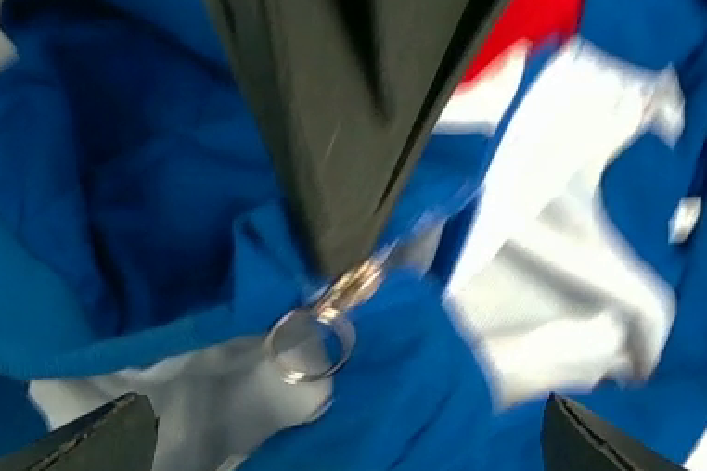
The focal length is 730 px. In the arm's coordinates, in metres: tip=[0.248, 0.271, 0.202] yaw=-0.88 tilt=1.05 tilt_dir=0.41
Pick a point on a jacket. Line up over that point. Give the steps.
Jacket: at (154, 191)
Where the gripper would land: (178, 405)
Gap right in the picture ≈ -0.018 m
Gap up in the picture ≈ 0.082 m
Picture right, in the arm's axes = (cos(yaw), sin(yaw)) = (cos(-0.88), sin(-0.88)) = (0.637, -0.771)
Picture up, in the arm's axes = (-sin(yaw), cos(yaw)) = (0.771, 0.637)
Move = gap right × picture right + gap up × picture up = -0.018 × (0.637, -0.771) + 0.082 × (0.771, 0.637) = (0.052, 0.066) m
Target = tip + move = (0.248, 0.271) + (0.052, 0.066) = (0.300, 0.337) m
Distance to move = √(0.052² + 0.066²) = 0.084 m
Lined up before moving (within 0.02 m)? 0.084 ≥ 0.02, so no
